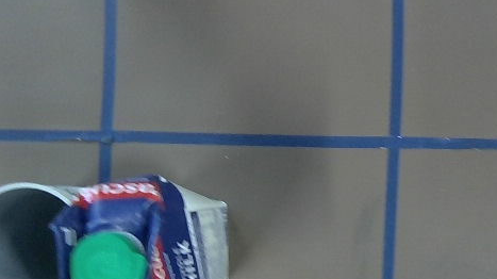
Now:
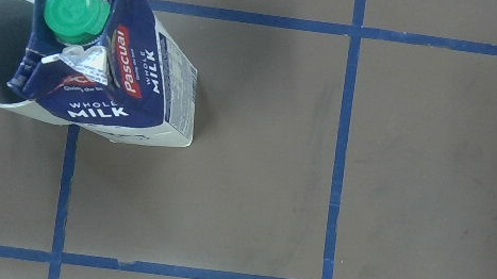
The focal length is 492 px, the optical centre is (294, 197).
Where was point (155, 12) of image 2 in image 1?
[175, 143]
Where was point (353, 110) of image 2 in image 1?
[398, 227]
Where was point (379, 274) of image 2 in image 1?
out of view
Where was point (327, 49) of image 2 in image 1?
[363, 165]
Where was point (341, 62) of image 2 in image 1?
[379, 177]
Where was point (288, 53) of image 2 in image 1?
[322, 174]
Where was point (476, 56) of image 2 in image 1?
out of view
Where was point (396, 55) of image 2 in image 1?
[439, 164]
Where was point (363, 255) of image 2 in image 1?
out of view
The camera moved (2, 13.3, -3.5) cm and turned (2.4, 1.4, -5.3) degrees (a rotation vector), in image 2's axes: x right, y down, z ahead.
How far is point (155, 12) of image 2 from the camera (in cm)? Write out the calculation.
Same point in image 1: (175, 143)
Lens distortion: small
With the camera's turn undone = (175, 143) rotated by (-2.4, -1.4, 5.3) degrees = (167, 152)
Shift in y = 152 - 12 = 140 px
Pixels from centre = 152 - 197 = -45 px
Depth = (focal length · move down - pixels from centre · move ahead) / shift = (492 · 13.3 - (-45) · (-3.5)) / 140 = (6543.6 - 157.5) / 140 = 6386.1 / 140 = 45.6 cm
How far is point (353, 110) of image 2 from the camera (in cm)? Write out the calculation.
Same point in image 1: (398, 227)
Lens distortion: small
With the camera's turn undone = (398, 227) rotated by (-2.4, -1.4, 5.3) degrees = (382, 256)
Shift in y = 256 - 110 = 146 px
Pixels from centre = 256 - 197 = 59 px
Depth = (focal length · move down - pixels from centre · move ahead) / shift = (492 · 13.3 - 59 · (-3.5)) / 146 = (6543.6 - (-206.5)) / 146 = 6750.1 / 146 = 46.2 cm
